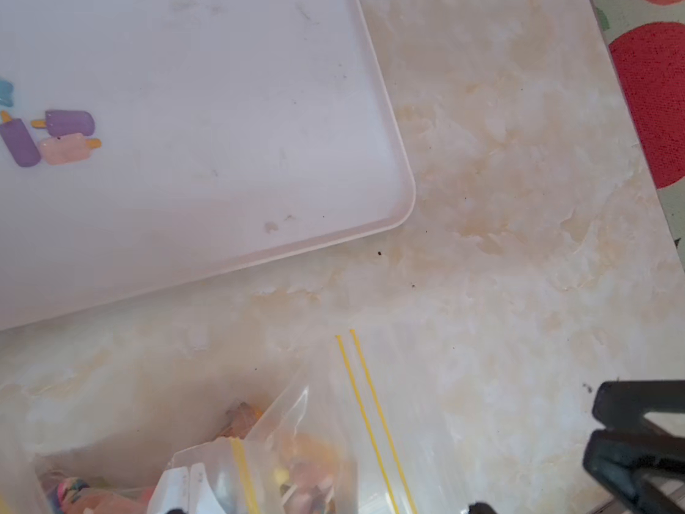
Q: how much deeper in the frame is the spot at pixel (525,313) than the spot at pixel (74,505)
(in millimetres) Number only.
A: 181
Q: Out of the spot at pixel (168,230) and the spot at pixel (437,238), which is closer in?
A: spot at pixel (168,230)
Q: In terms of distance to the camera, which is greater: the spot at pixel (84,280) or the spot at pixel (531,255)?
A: spot at pixel (531,255)
